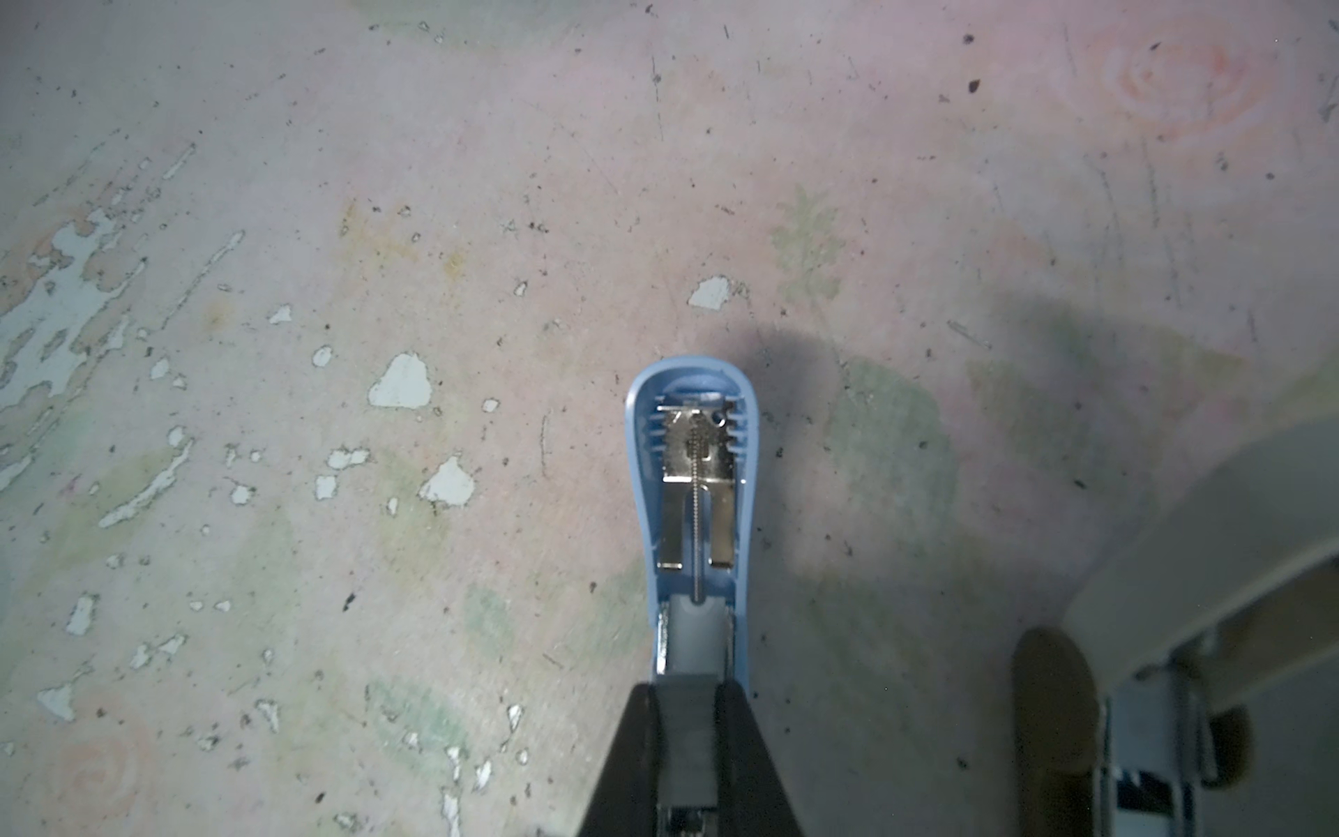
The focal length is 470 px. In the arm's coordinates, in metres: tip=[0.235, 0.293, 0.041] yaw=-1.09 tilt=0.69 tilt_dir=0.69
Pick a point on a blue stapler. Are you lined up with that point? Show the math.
Blue stapler: at (692, 478)
Where the gripper would land if it went straight down: (675, 708)
Offset right in the picture ≈ 0.003 m
Offset up in the picture ≈ 0.043 m
Picture right, in the arm's axes = (cos(yaw), sin(yaw)) = (cos(-1.09), sin(-1.09)) = (0.462, -0.887)
Picture up, in the arm's axes = (-sin(yaw), cos(yaw)) = (0.887, 0.462)
Move = offset right × picture right + offset up × picture up = 0.003 × (0.462, -0.887) + 0.043 × (0.887, 0.462) = (0.040, 0.017) m
Goal = tip + move = (0.235, 0.293) + (0.040, 0.017) = (0.275, 0.310) m
Distance to move = √(0.040² + 0.017²) = 0.043 m
Lined up (within 0.02 m)? 0.043 ≥ 0.02, so no
